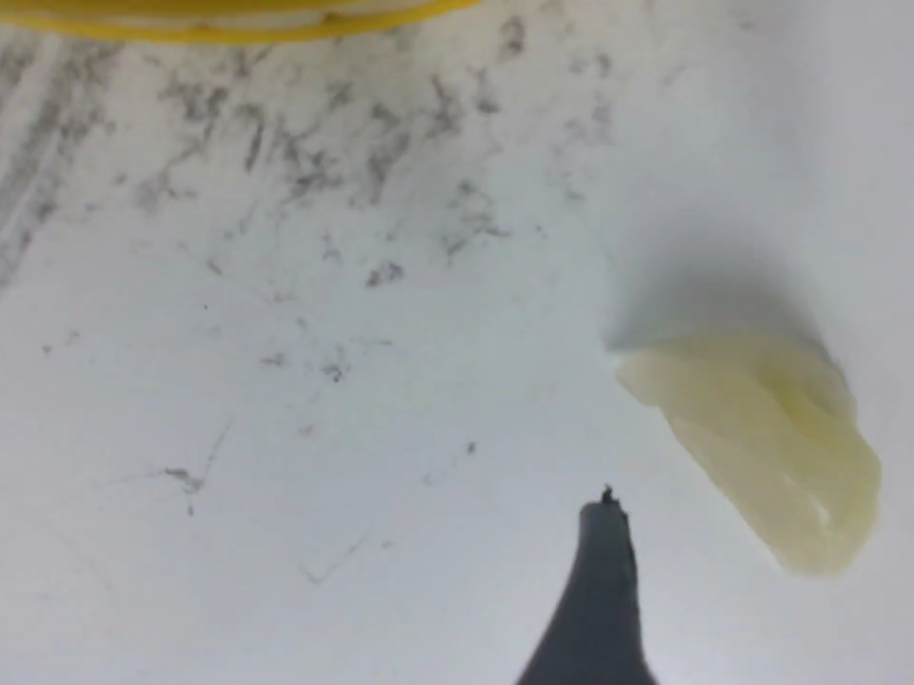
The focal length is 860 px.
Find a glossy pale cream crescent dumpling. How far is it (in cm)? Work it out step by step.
Pixel: (748, 391)
Edge pixels: (693, 335), (868, 534)
Size in the image = sqrt((868 - 693)^2 + (534 - 335)^2) = 265 px
True size ≈ 4.7 cm
Distance from the camera = focal length * true size / size in the image = 860 * 4.7 / 265 = 15.3 cm
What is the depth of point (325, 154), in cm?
14.7
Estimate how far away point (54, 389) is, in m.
0.151
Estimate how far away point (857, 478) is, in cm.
14.9
